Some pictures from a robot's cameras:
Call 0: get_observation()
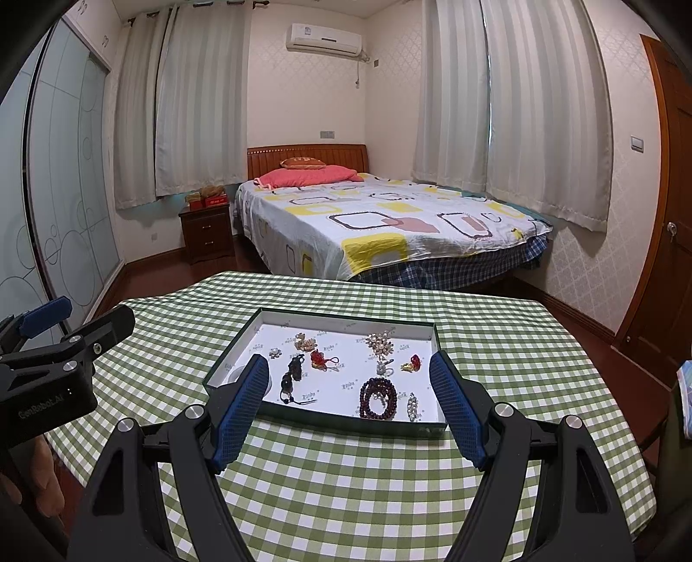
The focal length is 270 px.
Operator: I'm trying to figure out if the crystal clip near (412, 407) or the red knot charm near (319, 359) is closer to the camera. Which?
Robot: crystal clip
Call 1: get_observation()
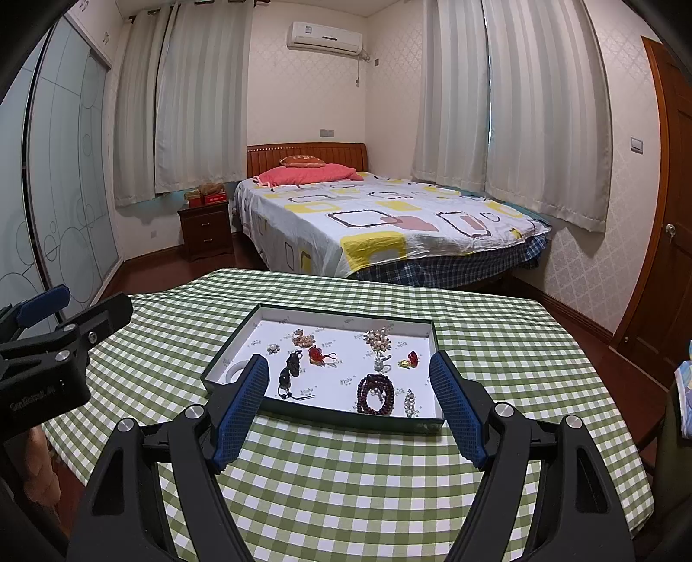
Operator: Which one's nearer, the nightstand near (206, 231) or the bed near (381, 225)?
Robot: bed
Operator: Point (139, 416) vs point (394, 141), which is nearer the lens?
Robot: point (139, 416)
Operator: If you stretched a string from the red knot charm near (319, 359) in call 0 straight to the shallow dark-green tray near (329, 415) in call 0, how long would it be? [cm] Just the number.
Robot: 13.6
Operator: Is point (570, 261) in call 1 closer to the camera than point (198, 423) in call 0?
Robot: no
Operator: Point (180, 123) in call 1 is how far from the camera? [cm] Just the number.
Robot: 168.3
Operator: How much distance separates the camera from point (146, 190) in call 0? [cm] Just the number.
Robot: 176.1
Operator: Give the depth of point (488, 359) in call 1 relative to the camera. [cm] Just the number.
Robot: 41.2
